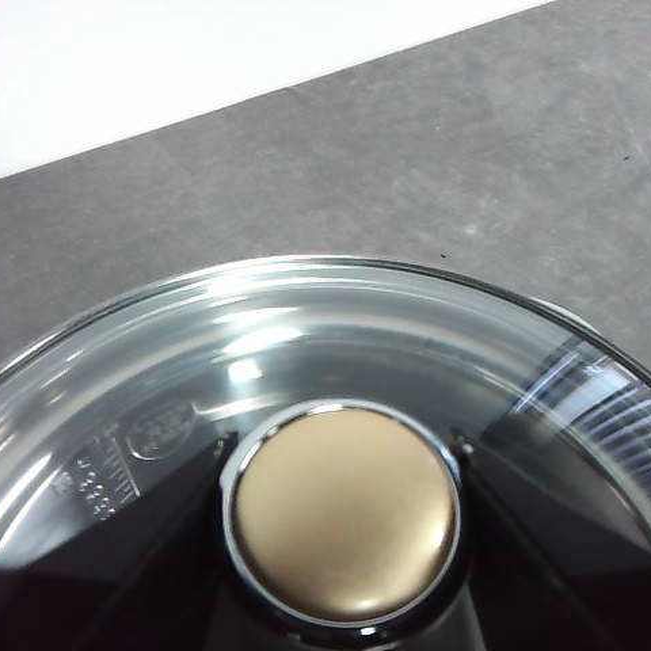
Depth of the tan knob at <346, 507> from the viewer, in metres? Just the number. 0.106
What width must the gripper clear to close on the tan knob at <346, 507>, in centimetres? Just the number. 3.8
